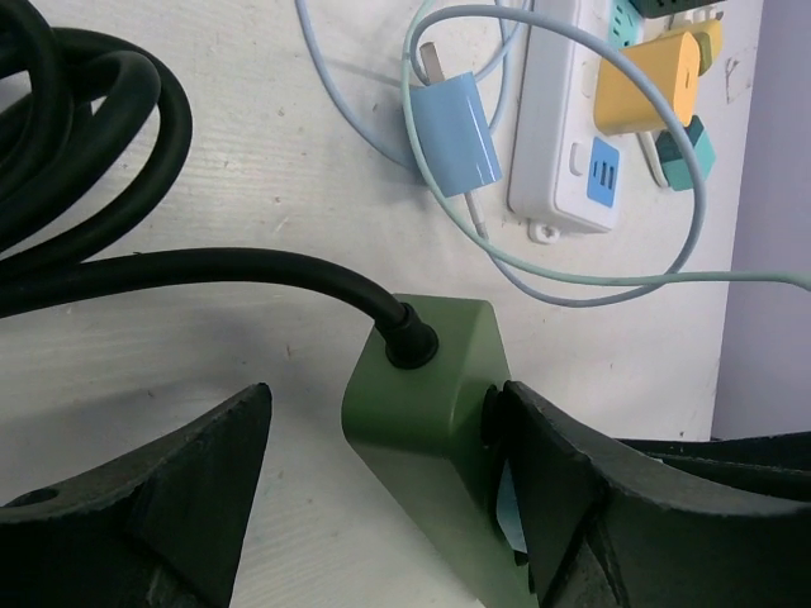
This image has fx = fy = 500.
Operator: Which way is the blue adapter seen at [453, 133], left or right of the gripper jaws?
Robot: right
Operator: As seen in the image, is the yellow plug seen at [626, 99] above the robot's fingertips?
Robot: yes
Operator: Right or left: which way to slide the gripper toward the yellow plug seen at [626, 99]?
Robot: right
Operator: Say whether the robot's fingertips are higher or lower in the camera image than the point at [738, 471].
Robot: higher
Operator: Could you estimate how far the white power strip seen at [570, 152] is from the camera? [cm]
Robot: 25.2 cm
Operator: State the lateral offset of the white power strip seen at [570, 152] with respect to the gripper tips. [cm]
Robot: right by 9.0 cm
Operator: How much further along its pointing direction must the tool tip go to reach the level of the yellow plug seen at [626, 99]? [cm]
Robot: 16.6 cm
